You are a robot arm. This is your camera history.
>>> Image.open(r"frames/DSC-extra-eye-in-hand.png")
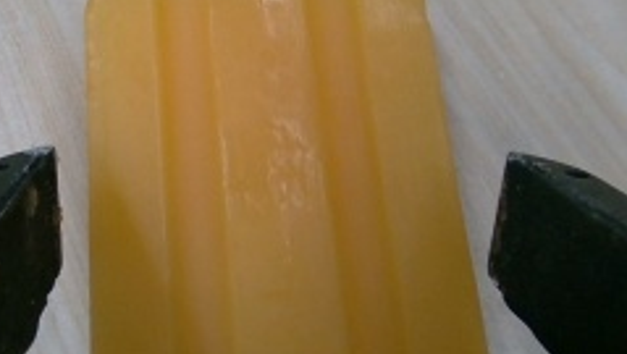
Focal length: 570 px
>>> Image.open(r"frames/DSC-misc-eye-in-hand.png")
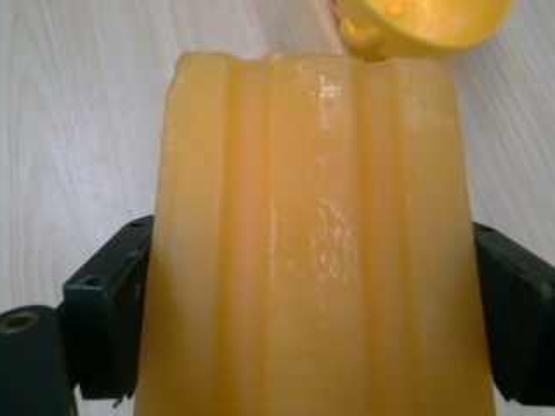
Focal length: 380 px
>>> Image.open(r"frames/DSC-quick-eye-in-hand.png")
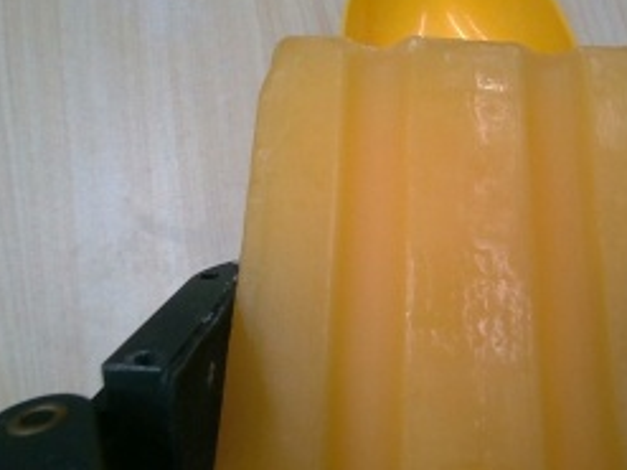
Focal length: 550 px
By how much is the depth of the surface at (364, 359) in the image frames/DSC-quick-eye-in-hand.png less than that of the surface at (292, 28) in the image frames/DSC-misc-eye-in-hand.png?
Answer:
12.8 centimetres.
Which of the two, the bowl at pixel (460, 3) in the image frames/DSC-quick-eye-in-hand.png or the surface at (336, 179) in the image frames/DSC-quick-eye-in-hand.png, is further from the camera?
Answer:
The bowl at pixel (460, 3) in the image frames/DSC-quick-eye-in-hand.png.
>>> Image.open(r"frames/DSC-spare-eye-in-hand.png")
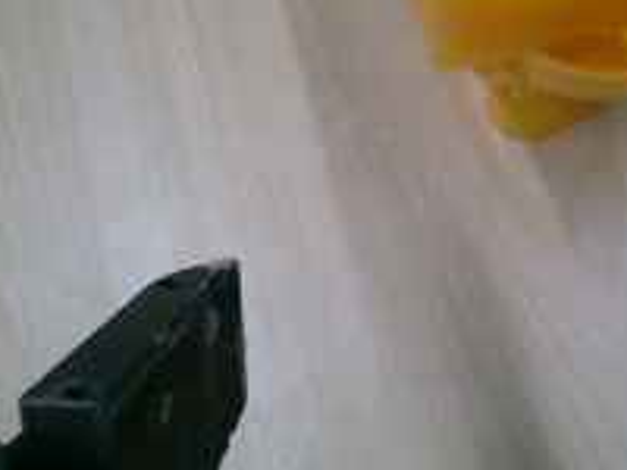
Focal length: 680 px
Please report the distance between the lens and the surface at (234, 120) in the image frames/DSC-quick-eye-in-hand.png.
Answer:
Roughly 23.5 centimetres.
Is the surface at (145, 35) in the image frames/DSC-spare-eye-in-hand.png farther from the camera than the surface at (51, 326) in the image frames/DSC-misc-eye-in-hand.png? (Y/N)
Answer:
Y.
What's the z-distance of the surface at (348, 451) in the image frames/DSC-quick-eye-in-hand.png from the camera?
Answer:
Roughly 7.3 centimetres.
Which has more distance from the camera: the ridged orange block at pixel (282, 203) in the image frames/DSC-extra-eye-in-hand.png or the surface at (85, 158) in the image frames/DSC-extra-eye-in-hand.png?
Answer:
The surface at (85, 158) in the image frames/DSC-extra-eye-in-hand.png.
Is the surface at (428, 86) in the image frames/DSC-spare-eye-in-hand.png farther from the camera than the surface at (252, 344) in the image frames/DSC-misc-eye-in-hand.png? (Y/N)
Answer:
Y.
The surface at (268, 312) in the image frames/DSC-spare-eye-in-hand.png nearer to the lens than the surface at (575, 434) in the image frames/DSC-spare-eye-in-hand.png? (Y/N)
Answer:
N.
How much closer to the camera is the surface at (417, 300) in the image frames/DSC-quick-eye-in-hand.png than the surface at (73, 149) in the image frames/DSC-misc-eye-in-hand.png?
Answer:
10.5 centimetres.
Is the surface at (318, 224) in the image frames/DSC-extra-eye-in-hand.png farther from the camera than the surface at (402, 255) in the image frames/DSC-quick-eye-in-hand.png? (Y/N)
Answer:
Y.
